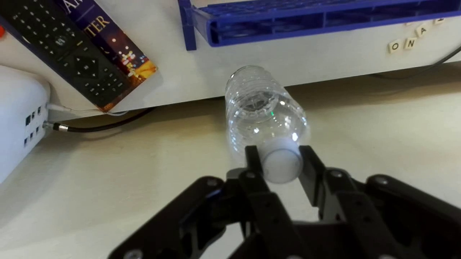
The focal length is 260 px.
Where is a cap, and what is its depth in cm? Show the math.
Pixel: (281, 157)
Opposite edges: (276, 138), (286, 182)
Span in the image = sqrt((286 - 276)^2 + (182 - 138)^2) = 45 px
Real span: about 2.8 cm
Depth = focal length * real span / span in the image = 260 * 2.8 / 45 = 16.2 cm
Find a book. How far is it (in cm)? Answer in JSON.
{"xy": [85, 13], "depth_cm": 33.1}
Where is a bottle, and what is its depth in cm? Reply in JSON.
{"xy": [268, 124], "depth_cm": 19.4}
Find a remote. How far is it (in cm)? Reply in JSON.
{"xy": [39, 24], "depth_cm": 30.3}
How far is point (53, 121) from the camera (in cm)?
39.8
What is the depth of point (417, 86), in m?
0.599
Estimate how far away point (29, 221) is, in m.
0.288
